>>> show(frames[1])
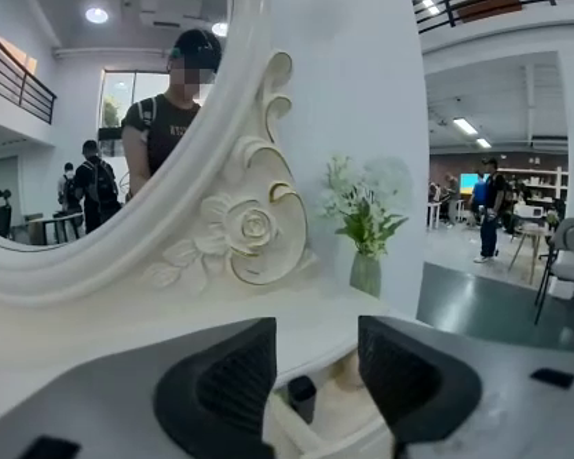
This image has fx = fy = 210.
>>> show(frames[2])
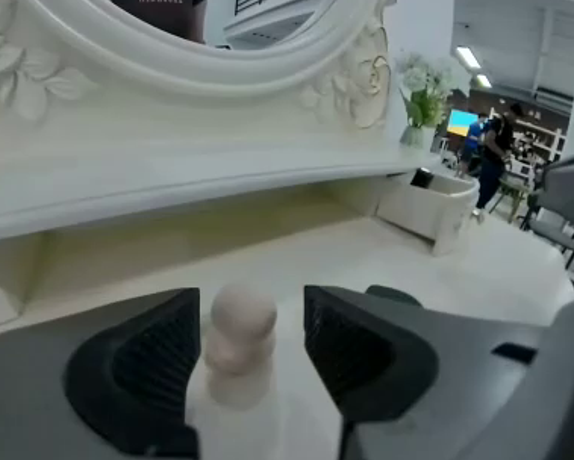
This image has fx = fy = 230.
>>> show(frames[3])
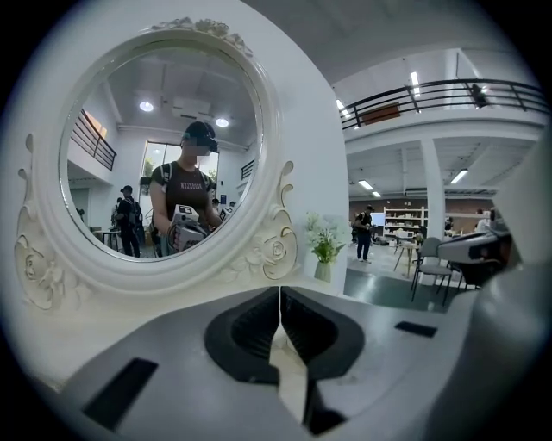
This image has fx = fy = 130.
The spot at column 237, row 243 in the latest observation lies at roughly 23.9 cm from the camera.
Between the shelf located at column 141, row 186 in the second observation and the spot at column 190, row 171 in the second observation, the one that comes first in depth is the shelf located at column 141, row 186 in the second observation.
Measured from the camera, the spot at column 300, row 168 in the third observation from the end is 30.4 cm away.
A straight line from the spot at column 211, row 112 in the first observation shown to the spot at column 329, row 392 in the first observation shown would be 33.1 cm long.
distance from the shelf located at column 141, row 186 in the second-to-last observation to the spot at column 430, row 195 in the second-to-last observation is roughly 29.8 cm
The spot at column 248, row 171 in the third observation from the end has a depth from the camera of 24.1 cm.
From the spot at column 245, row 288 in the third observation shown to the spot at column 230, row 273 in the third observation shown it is 5.2 cm.
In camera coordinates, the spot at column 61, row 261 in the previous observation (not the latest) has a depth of 14.8 cm.
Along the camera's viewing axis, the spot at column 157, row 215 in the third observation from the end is 19.3 cm out.
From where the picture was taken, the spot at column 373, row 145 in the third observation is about 194.7 cm away.
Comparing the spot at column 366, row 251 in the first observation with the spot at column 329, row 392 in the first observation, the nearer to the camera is the spot at column 329, row 392 in the first observation.
